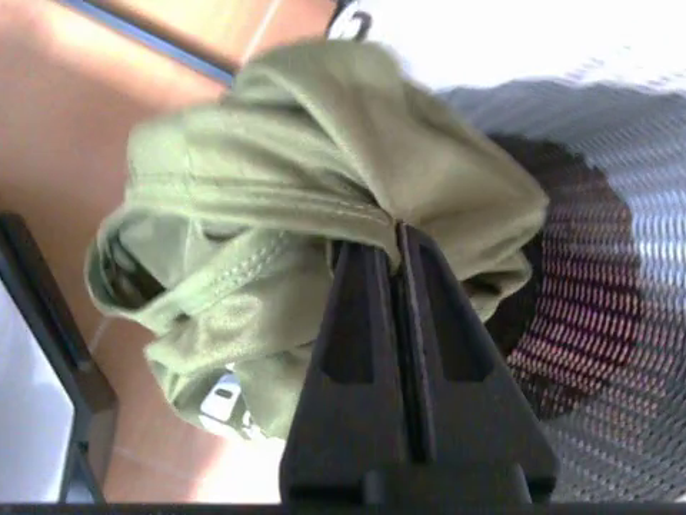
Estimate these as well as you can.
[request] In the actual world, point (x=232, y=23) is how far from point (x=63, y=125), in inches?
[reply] I get 8.6 in.
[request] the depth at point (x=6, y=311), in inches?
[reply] It's 12.5 in away.
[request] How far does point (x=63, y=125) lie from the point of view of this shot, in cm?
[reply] It's roughly 51.4 cm from the lens.
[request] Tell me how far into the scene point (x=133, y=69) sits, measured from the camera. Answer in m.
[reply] Roughly 0.522 m from the viewpoint.
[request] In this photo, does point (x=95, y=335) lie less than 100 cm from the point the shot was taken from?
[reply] Yes
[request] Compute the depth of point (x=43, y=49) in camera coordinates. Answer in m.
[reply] That's 0.503 m.
